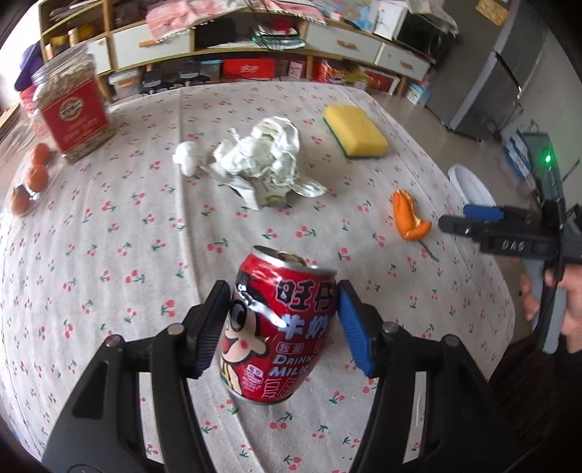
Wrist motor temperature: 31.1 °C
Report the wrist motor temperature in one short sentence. The wrist motor temperature is 31.1 °C.
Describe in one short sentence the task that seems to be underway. A gripper seems to be picking up or placing a red can on a table with scattered items.
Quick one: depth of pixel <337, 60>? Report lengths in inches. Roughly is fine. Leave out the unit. 39
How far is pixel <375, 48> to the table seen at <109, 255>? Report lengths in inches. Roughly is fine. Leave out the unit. 57
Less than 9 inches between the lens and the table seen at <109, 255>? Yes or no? yes
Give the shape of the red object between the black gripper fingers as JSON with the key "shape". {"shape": "cylinder"}
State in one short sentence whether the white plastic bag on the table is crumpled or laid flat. The white plastic bag is crumpled.
